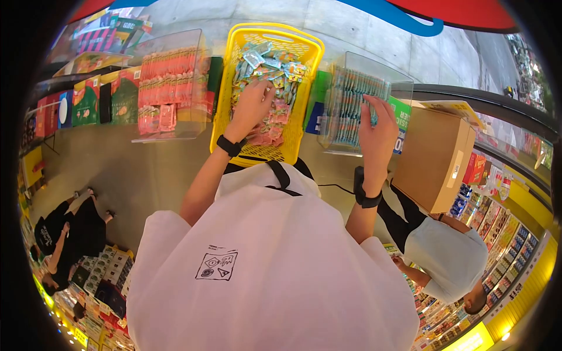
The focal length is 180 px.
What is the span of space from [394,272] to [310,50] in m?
0.704

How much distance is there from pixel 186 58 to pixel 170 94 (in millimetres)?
116

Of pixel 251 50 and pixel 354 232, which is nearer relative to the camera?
pixel 354 232

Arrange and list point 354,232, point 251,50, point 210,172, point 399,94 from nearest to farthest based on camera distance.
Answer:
point 210,172 < point 354,232 < point 251,50 < point 399,94

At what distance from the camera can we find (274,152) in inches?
28.24

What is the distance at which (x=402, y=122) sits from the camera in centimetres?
60.9

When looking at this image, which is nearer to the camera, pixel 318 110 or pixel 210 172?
pixel 210 172

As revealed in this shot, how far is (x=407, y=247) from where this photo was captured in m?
0.997

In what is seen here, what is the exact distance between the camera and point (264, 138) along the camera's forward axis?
0.771 meters

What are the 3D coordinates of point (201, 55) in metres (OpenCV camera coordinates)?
(-0.250, -0.352, 0.361)

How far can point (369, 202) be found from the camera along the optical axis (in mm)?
354

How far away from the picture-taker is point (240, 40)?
467mm

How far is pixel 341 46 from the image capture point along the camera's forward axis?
1.104 metres

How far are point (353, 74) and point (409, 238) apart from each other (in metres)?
1.116

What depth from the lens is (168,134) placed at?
46.7 centimetres

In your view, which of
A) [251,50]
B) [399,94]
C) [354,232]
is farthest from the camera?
[399,94]

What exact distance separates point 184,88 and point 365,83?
54.5 cm

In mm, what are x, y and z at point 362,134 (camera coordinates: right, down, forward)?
(139, -94, 323)

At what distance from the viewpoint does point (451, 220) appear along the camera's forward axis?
0.827m

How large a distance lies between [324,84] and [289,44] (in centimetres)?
21.4

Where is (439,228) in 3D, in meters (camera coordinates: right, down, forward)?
(1.005, 0.314, 0.882)

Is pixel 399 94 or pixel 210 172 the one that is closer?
pixel 210 172

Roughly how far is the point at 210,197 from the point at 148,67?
0.457 meters
